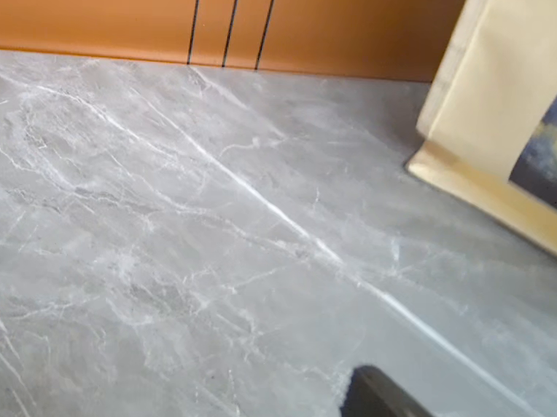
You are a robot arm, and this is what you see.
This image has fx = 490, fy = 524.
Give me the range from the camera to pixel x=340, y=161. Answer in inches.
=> Maybe 17.1 in.
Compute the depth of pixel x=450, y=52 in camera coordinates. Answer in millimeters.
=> 365 mm, roughly.
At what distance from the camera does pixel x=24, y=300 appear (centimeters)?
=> Estimated at 27.0 cm.
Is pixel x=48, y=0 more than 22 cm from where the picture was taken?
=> yes
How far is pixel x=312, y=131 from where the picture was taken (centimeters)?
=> 45.3 cm from the camera.
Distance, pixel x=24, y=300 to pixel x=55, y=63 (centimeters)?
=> Roughly 25.4 cm in a straight line.
